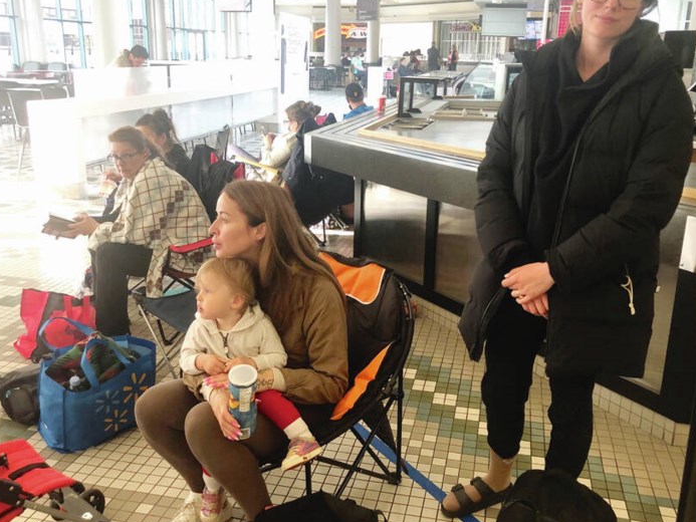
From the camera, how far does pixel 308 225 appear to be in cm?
471

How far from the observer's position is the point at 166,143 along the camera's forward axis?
12.9 feet

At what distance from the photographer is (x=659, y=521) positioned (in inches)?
85.8

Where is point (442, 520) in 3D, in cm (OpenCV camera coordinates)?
(32, 88, 218)

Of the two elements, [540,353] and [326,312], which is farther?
[540,353]

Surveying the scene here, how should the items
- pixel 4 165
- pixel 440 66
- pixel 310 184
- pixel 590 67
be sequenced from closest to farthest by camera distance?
pixel 590 67
pixel 310 184
pixel 4 165
pixel 440 66

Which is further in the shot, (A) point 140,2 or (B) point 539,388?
(A) point 140,2

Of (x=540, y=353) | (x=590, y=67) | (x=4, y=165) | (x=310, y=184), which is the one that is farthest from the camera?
(x=4, y=165)

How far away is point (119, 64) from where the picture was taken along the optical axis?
854cm

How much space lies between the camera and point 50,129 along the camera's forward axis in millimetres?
6753

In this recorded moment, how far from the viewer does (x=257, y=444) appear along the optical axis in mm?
1827

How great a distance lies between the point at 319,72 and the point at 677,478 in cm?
2333

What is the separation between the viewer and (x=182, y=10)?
84.4ft

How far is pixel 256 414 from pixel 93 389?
3.32 feet

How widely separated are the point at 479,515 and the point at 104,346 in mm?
1590

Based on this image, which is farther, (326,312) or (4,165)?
(4,165)

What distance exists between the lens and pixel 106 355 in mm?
2642

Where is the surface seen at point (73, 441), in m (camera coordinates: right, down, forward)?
(-1.06, 0.70, 2.53)

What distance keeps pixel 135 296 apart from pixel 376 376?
1.64m

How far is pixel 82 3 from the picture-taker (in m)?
21.1

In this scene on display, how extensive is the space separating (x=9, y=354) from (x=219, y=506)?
1.85 meters

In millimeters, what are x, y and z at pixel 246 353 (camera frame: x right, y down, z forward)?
(-305, 279, 1954)

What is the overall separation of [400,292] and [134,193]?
1674 millimetres
